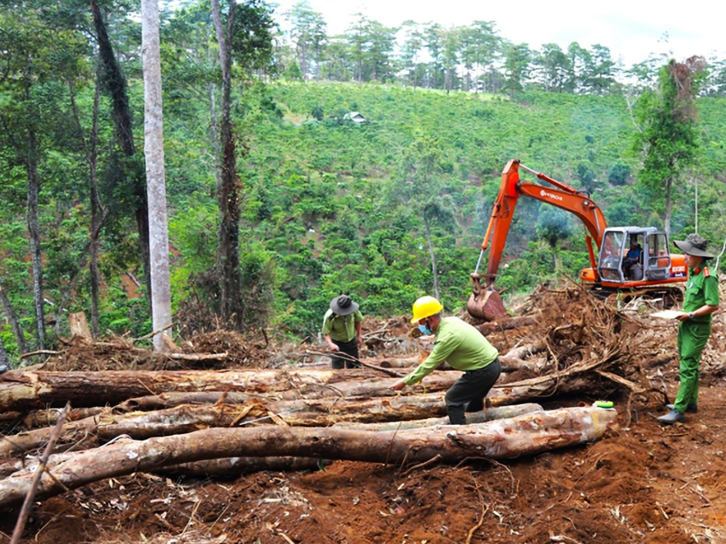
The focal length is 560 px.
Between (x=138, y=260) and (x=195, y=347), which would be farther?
(x=138, y=260)

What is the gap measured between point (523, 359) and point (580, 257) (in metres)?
21.6

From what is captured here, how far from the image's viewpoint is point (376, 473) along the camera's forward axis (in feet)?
15.7

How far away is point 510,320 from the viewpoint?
11.3 m

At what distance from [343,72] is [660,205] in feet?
134

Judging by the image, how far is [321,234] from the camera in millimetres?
28598

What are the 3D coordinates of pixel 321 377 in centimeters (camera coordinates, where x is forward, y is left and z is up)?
(688, 50, -129)

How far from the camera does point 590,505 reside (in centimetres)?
430

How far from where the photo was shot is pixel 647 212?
31.9 metres

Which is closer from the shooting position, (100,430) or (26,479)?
(26,479)

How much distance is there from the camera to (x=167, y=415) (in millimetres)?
5221

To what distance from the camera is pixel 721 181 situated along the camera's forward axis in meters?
36.5

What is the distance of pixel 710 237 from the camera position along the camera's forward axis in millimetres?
25445

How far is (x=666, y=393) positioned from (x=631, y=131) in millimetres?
43864

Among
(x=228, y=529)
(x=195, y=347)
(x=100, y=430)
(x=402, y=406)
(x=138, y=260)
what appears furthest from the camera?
(x=138, y=260)

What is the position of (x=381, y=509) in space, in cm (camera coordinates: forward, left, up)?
(425, -14, -181)

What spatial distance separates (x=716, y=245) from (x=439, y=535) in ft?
84.5

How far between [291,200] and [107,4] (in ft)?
53.1

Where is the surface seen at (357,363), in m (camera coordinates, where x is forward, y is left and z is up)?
(7.33, 0.07, -1.19)

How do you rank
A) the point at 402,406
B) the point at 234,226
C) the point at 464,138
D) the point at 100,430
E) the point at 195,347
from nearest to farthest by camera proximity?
the point at 100,430, the point at 402,406, the point at 195,347, the point at 234,226, the point at 464,138

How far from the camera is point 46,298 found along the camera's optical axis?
775 inches

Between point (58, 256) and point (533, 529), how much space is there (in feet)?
52.5

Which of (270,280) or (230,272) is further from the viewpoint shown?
(270,280)
